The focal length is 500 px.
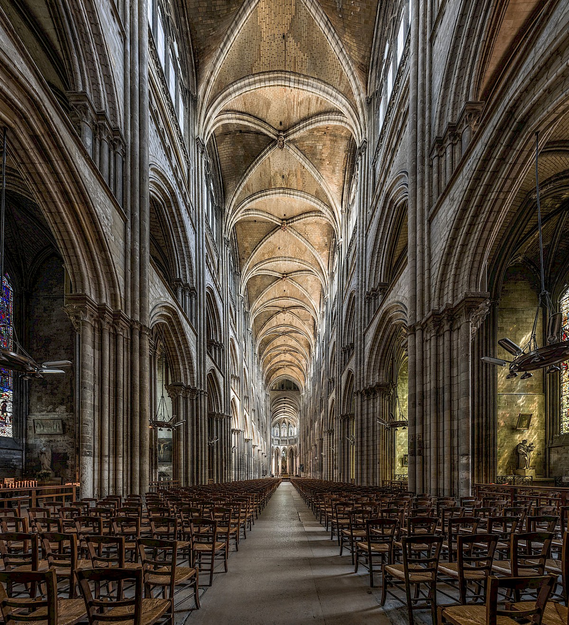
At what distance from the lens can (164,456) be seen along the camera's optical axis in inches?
1200

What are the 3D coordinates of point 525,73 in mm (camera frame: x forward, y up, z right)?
(8516, 4069, 4113)

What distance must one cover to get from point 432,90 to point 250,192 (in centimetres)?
2253

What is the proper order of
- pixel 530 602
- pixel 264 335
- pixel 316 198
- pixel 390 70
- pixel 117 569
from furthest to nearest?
pixel 264 335 > pixel 316 198 > pixel 390 70 > pixel 530 602 > pixel 117 569

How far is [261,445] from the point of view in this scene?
68.2 meters

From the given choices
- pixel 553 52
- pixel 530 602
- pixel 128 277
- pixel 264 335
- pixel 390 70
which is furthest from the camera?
pixel 264 335

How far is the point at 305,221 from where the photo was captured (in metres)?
39.7

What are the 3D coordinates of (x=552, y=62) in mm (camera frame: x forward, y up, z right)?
(7855, 3925, 4212)

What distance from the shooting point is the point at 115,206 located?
42.3 feet

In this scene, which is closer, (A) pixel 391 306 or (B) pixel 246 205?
(A) pixel 391 306

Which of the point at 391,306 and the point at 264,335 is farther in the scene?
the point at 264,335

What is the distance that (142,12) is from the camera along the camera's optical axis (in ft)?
49.5

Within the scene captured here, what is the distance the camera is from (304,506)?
70.5 feet

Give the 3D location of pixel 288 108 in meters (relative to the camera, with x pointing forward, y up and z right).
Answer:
(28.94, 11.82, 0.21)

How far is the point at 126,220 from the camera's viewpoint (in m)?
13.6

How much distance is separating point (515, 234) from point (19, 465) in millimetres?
20131

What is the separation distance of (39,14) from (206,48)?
12.6m

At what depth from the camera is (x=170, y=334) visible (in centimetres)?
2044

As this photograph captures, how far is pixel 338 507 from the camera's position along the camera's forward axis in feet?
36.7

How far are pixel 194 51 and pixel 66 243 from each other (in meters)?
16.3

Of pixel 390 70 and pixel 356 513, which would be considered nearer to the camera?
pixel 356 513

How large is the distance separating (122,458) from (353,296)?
18.7 metres

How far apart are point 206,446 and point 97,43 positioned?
18.5 metres
